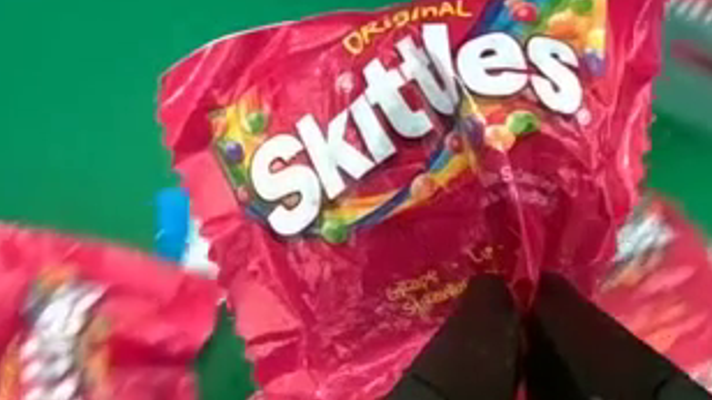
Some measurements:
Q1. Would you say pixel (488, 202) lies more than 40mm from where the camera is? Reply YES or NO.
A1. YES

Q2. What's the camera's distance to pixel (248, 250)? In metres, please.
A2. Depth: 0.121m.

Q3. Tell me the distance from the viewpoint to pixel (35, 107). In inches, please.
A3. Looks like 9.3in.

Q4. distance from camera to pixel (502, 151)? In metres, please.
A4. Roughly 0.097m from the viewpoint.

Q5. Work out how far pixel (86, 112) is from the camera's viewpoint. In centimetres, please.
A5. Roughly 23.9cm from the viewpoint.

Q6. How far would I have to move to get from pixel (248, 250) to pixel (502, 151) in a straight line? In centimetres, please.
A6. 4.5cm

